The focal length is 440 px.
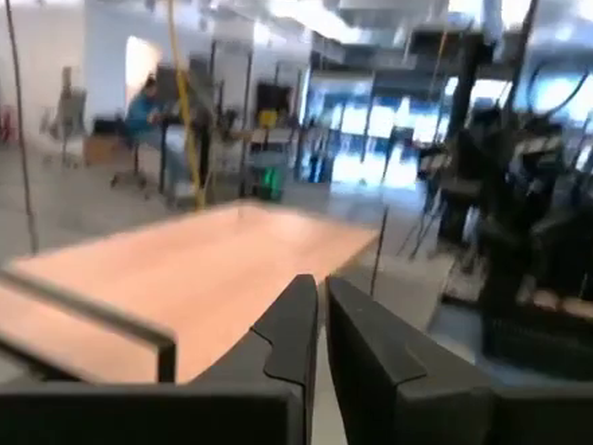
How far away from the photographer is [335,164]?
14.977 ft

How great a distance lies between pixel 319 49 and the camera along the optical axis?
4.41m

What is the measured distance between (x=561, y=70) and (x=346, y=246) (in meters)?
3.75

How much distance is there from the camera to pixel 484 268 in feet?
2.36

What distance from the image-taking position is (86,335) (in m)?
0.23

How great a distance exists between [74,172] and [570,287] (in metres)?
5.14

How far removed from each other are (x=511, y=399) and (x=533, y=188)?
2.308 ft

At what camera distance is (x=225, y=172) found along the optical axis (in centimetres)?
470.4

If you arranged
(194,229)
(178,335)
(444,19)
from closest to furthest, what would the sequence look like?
(178,335), (194,229), (444,19)

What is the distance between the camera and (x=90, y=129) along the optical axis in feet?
15.44

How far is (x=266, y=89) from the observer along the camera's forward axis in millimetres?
4550

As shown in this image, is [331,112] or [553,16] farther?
[331,112]

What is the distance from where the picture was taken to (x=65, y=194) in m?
4.30

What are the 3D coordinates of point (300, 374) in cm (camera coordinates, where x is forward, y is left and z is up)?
(6.2, 0.0, -2.2)

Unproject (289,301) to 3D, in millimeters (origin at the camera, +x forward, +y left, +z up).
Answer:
(90, 2, -16)

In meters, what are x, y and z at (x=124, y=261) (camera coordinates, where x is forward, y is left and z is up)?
(0.355, 0.143, -0.032)

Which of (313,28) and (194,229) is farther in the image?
(313,28)

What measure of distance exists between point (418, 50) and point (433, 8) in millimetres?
383

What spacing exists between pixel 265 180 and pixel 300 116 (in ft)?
2.54

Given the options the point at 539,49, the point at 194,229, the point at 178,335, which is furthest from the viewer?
the point at 539,49

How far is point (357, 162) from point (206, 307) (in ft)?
14.17

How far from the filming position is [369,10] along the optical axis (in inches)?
167.16

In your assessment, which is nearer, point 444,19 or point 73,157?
point 444,19
